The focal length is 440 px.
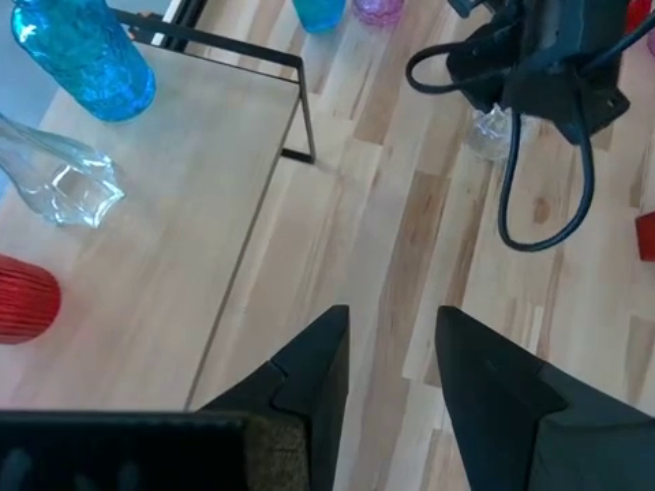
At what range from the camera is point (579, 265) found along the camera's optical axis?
0.48 m

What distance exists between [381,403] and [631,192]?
379 millimetres

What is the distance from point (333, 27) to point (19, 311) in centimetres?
47.1

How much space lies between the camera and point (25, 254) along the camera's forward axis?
35.3cm

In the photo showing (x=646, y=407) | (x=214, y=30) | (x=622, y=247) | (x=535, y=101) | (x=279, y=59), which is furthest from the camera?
(x=214, y=30)

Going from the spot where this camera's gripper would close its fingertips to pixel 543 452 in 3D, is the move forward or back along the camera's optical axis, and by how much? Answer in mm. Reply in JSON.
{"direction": "back", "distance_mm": 52}

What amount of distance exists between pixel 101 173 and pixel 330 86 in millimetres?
302

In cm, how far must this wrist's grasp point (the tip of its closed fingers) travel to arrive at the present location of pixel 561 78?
22.1

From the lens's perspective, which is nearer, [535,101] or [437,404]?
[535,101]

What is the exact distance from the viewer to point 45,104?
1.52 metres

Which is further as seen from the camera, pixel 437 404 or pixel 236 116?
pixel 437 404

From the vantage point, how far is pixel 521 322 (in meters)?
0.46

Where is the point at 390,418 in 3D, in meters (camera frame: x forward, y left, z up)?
(0.445, -0.065, -0.176)

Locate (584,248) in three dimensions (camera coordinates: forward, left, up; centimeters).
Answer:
(48.0, -29.2, -0.4)

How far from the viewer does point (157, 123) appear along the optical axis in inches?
14.89

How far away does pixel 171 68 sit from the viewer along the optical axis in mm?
391

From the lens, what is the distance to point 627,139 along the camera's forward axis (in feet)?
1.68

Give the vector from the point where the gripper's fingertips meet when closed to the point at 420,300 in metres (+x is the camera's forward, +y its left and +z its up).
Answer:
(0.366, -0.084, -0.040)

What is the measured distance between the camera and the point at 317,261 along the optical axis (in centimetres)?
49.2

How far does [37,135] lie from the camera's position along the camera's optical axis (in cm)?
29.3

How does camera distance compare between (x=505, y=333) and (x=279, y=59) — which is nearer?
(x=279, y=59)

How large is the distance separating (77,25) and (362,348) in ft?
1.19

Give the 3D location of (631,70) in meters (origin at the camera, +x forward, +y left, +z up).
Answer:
(0.538, -0.390, 0.225)

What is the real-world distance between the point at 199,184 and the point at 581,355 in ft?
1.37

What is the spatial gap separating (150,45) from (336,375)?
407 mm

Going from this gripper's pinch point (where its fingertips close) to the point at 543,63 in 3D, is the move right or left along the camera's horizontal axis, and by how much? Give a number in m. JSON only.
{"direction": "right", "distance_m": 0.107}

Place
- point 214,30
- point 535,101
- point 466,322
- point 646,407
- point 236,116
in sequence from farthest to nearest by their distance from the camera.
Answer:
point 214,30, point 646,407, point 236,116, point 535,101, point 466,322
